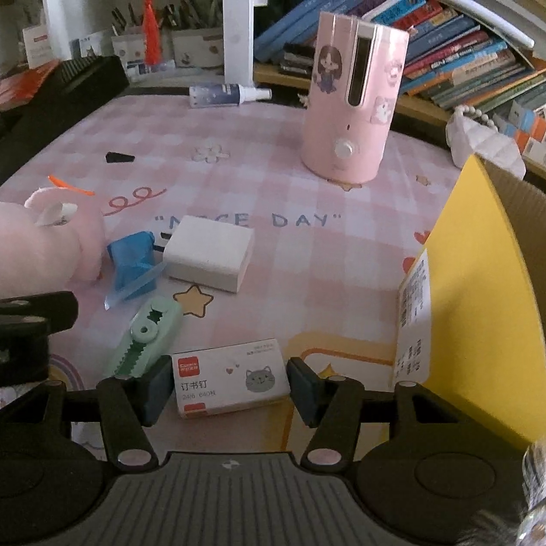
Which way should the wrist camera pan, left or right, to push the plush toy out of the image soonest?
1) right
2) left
1
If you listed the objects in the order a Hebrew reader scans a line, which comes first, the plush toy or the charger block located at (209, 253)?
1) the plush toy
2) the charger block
2
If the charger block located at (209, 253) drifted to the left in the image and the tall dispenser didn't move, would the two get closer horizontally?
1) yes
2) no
2
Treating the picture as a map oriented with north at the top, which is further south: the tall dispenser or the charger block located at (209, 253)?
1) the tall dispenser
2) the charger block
2
